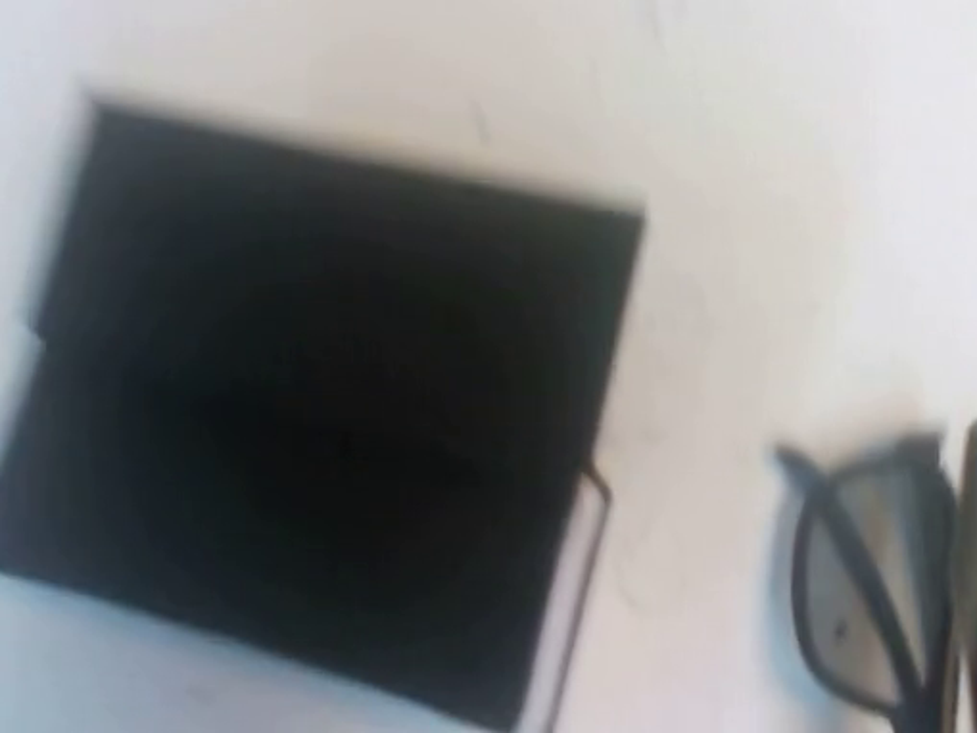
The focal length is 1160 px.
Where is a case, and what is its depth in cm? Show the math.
Location: (329, 409)
Endpoints: (250, 641), (370, 161)
Size in pixels = √((370 − 250)² + (641 − 161)²) = 495 px
Physical size ≈ 13.3 cm
Distance = focal length × physical size / size in pixels = 1160 × 13.3 / 495 = 31.2 cm
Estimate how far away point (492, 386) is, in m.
0.305
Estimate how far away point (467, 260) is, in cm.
31.6
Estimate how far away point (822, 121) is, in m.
0.349
